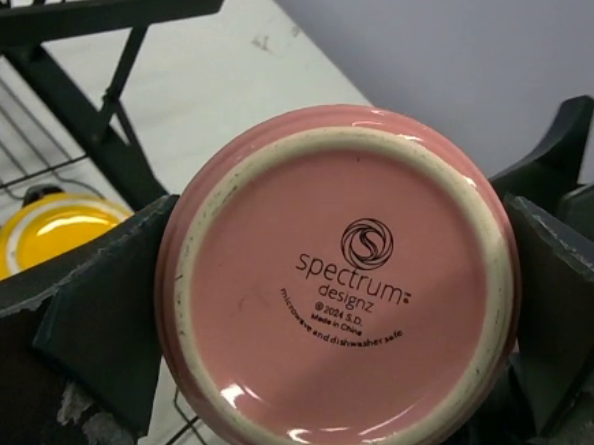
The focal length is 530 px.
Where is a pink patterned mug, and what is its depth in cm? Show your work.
Pixel: (340, 284)
Opposite edges: (156, 288), (519, 288)
Apparent size = 519 - 156 = 363 px
True size ≈ 8.2 cm
Depth = focal length · true size / apparent size = 530 · 8.2 / 363 = 12.0 cm
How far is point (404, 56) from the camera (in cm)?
78.9
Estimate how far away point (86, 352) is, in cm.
9.2
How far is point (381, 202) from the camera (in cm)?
12.0
